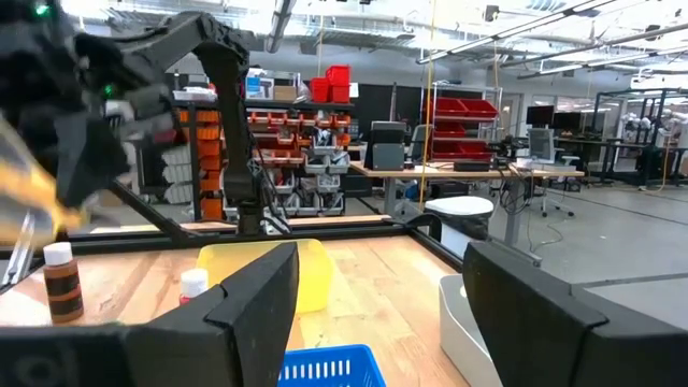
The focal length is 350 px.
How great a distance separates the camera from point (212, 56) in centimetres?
59.9

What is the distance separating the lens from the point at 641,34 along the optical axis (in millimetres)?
4531

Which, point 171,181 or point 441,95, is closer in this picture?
point 171,181

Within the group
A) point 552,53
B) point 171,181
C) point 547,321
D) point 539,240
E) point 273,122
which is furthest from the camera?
point 552,53

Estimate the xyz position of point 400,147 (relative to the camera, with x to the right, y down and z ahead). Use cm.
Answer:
(38.8, -33.5, 244.3)

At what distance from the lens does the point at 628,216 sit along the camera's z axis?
13.905 feet

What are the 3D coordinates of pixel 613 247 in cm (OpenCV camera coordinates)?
(248.7, 48.2, 319.6)

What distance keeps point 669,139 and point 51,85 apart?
6.466m

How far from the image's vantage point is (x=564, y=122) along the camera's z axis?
490.6 centimetres

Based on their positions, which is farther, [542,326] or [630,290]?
[630,290]

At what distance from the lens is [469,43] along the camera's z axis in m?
4.862

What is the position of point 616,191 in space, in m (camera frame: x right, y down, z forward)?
(4.221, -0.060, 5.360)

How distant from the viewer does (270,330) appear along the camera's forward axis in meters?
0.078

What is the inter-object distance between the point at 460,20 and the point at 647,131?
10.077ft

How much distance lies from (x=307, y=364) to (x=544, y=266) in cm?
295.7

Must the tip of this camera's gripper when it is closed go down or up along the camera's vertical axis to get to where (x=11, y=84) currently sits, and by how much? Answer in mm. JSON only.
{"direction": "up", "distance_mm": 99}

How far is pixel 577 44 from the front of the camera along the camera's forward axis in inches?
191.68

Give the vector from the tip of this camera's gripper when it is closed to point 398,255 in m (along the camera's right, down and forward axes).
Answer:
(0.096, 0.101, 0.591)

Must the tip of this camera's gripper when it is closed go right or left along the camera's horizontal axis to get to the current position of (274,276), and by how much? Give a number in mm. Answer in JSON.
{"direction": "left", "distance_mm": 27}

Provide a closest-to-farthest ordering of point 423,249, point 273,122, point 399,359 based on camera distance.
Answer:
1. point 399,359
2. point 423,249
3. point 273,122

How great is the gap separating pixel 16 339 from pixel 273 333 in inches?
2.04

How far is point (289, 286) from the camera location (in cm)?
9.2

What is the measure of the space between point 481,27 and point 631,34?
2.026 meters

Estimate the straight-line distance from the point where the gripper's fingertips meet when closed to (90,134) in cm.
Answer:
25.5

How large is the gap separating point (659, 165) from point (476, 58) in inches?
121.32

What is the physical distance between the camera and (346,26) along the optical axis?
185.31 inches

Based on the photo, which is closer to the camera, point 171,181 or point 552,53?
point 171,181
